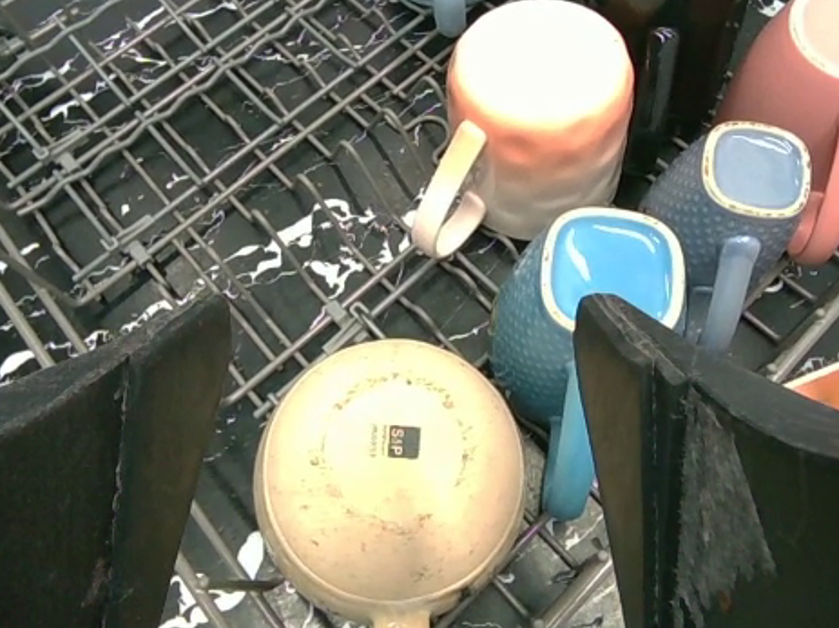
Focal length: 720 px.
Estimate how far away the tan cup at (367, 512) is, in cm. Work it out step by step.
Real size ≈ 9.4 cm
Edges: (304, 595), (477, 371)
Size in pixels = √((477 − 304)² + (595 − 371)²) = 283 px
Depth = focal length × real size / size in pixels = 720 × 9.4 / 283 = 23.9 cm
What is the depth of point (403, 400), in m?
0.242
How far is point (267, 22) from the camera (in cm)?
47.5
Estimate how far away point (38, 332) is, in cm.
38.2
